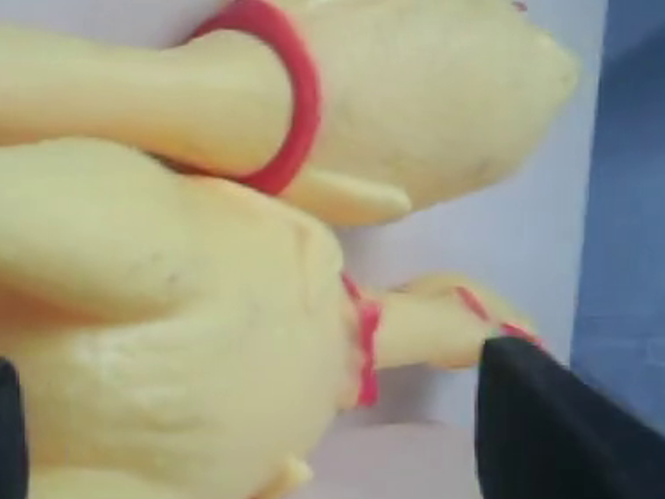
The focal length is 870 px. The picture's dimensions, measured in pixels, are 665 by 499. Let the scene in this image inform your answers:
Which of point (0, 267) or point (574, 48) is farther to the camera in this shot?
point (574, 48)

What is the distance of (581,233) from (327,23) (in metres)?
0.34

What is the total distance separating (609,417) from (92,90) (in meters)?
0.11

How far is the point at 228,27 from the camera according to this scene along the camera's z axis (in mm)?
216

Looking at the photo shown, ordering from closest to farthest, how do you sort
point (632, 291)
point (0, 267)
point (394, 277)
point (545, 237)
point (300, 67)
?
point (0, 267), point (300, 67), point (394, 277), point (545, 237), point (632, 291)

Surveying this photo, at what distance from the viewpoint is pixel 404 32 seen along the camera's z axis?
23.7 cm

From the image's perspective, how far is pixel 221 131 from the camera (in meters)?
0.20

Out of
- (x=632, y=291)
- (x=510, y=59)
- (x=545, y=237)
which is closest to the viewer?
(x=510, y=59)

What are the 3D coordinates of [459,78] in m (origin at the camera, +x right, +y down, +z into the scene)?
(0.037, -0.050, 0.255)

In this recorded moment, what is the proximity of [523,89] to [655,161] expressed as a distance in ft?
1.49

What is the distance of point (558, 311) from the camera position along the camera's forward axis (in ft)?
1.65

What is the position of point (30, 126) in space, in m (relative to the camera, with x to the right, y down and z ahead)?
(-0.056, -0.023, 0.156)

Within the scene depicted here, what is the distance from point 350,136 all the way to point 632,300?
0.48m

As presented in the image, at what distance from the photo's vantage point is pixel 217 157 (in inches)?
7.85

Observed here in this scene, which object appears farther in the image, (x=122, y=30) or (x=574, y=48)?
(x=574, y=48)

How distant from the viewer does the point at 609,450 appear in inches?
3.59

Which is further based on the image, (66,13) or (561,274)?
(561,274)

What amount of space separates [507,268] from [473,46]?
202 millimetres

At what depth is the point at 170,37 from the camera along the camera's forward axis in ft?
0.79

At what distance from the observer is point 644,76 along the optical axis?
2.499ft

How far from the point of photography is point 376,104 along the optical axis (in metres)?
0.23

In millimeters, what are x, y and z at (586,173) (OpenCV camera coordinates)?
(146, -45, 522)

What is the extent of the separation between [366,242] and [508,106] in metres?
0.09
